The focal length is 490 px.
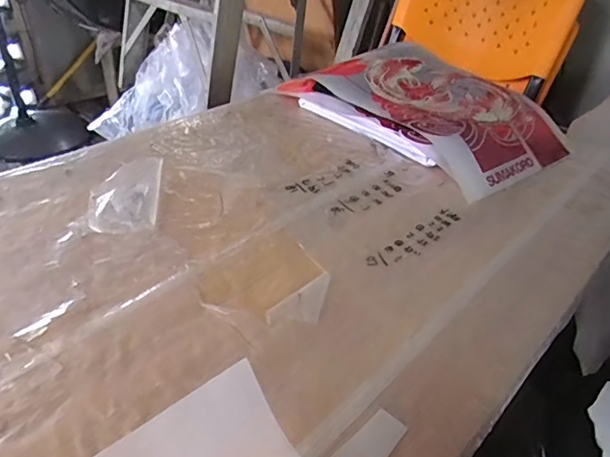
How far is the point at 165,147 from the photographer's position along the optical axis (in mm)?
647

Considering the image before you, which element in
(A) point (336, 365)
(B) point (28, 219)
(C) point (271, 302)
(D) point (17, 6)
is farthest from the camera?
(D) point (17, 6)

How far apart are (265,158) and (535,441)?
617 millimetres

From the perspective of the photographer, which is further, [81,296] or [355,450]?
[81,296]

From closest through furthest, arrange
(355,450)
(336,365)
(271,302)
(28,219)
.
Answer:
1. (355,450)
2. (336,365)
3. (271,302)
4. (28,219)

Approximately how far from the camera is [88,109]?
2.417 m

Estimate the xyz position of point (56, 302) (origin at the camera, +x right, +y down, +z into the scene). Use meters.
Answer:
(-0.212, 0.063, 0.436)

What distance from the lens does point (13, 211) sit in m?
0.534

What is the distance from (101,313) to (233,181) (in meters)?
0.229

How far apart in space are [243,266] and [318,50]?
4.175 feet

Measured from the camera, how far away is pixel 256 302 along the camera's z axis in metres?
0.450

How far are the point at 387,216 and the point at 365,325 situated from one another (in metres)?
0.167

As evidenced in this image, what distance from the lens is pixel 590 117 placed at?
3.018 feet

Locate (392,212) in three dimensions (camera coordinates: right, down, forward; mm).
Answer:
(103, -19, 574)

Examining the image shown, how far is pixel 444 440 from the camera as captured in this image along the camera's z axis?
0.352m

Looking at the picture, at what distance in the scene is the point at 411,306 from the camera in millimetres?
455

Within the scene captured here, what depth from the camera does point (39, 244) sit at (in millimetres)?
494

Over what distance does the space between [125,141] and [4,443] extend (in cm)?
40.4

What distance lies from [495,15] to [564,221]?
0.897 meters

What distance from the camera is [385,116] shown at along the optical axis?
2.196 ft

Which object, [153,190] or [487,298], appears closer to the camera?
[487,298]

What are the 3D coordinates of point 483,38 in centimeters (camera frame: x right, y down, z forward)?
(47.8, -50.9, 128.5)

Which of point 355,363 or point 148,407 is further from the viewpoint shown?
point 355,363
